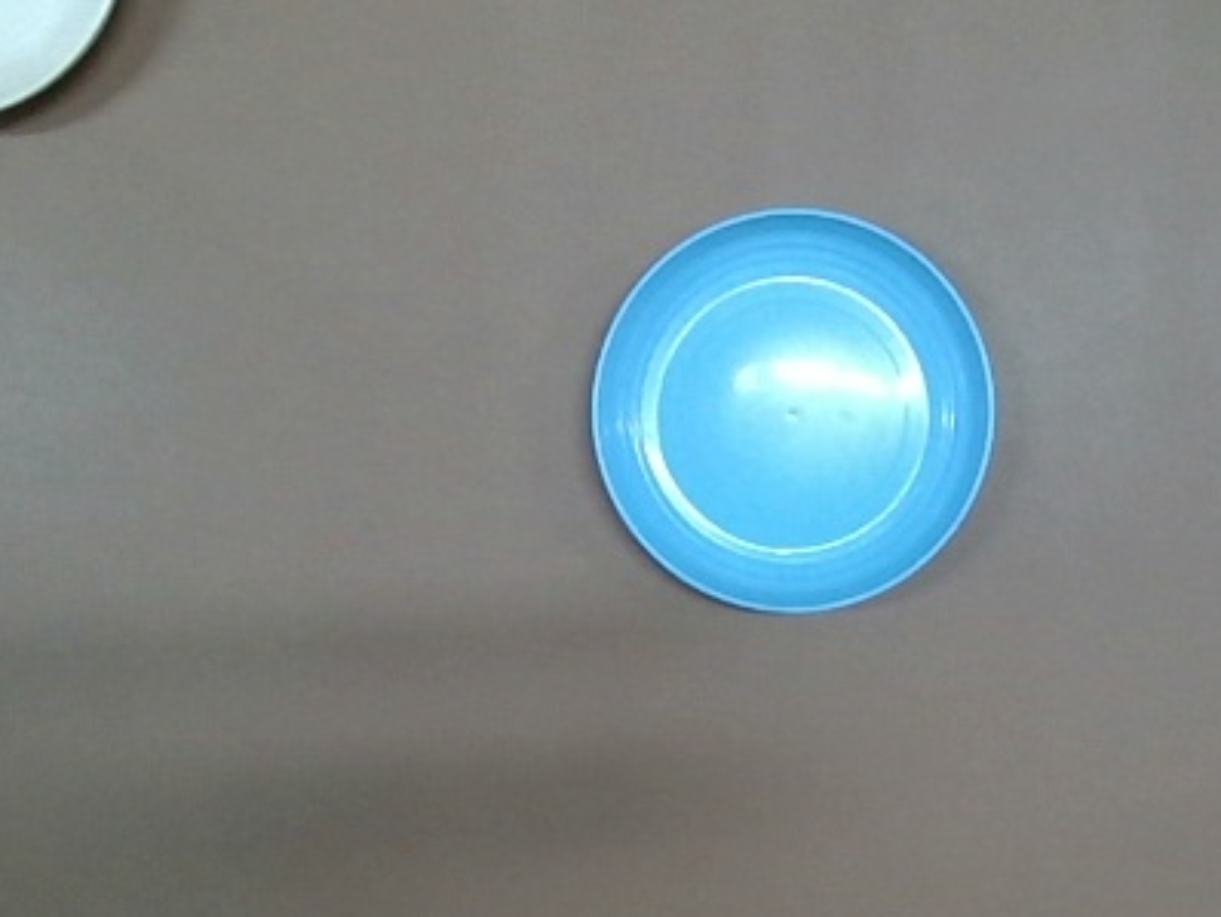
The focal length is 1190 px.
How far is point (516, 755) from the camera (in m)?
0.62
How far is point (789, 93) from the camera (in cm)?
59.5
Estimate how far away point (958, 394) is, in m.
0.59
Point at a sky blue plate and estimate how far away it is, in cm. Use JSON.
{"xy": [793, 397], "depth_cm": 59.9}
